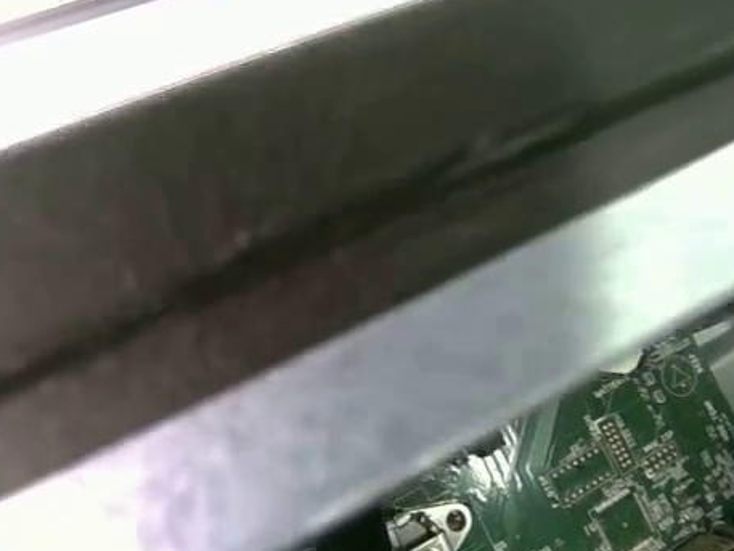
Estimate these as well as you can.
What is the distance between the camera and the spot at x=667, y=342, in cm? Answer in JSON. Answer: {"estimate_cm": 20.6}
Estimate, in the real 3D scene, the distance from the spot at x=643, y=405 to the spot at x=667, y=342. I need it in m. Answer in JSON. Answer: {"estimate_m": 0.022}
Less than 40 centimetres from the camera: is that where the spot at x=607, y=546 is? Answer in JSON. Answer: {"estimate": true}
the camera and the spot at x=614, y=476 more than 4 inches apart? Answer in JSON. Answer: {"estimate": true}
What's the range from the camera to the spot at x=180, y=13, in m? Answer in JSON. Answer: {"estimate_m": 0.207}
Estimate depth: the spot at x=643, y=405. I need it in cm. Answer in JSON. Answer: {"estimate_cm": 19.9}
